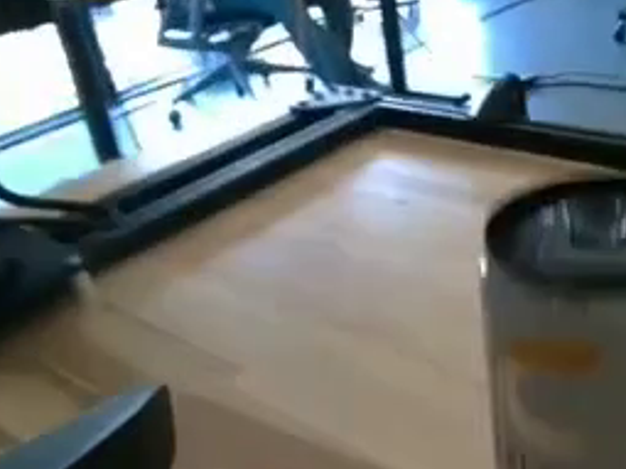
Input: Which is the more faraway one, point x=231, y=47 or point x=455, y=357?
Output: point x=231, y=47
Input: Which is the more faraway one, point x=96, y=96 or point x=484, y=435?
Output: point x=96, y=96
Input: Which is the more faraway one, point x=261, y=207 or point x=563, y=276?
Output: point x=261, y=207
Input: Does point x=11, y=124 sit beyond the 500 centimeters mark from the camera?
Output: nope
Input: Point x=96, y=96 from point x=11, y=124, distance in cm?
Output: 73.2 centimeters
